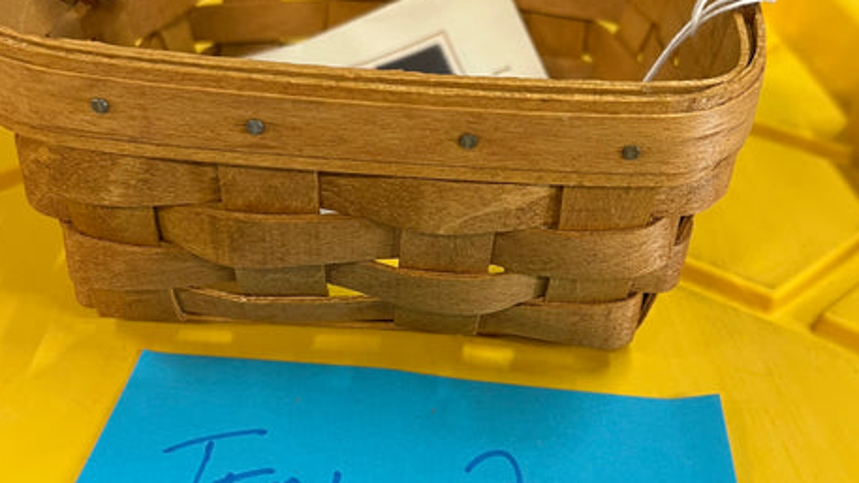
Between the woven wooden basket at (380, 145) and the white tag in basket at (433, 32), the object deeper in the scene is the white tag in basket.
